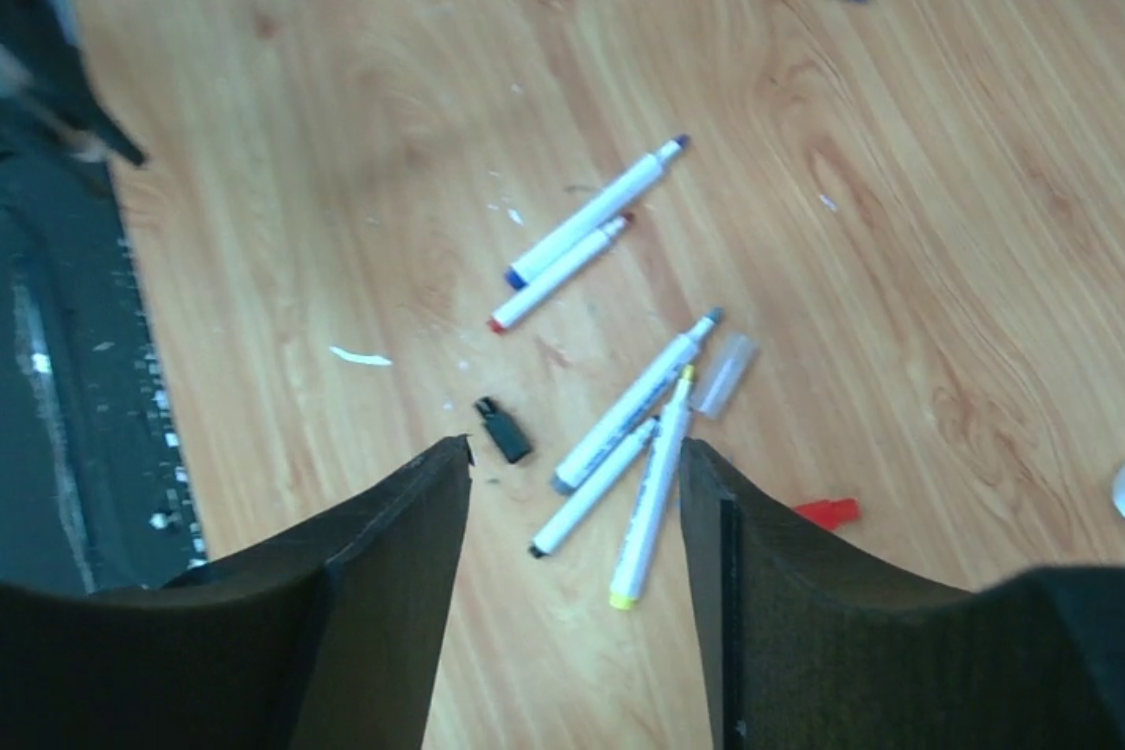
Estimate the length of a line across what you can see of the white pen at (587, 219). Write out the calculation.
True span ~ 11.2 cm
Endpoints: (509, 283), (688, 138)
Span in pixels = sqrt((688 - 509)**2 + (283 - 138)**2) = 230 px
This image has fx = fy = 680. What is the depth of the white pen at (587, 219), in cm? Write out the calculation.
Depth = focal length * true span / span in pixels = 680 * 11.2 / 230 = 33.1 cm
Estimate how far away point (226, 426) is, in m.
0.351
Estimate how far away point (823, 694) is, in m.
0.055
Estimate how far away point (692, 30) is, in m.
0.342
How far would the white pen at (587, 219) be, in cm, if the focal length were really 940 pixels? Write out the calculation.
Depth = focal length * true span / span in pixels = 940 * 11.2 / 230 = 45.8 cm
